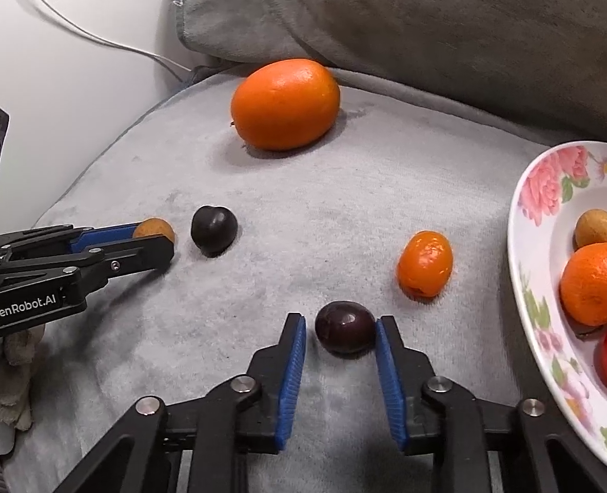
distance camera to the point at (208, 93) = 0.32 m
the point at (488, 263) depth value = 0.13 m
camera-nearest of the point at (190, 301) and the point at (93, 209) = the point at (190, 301)
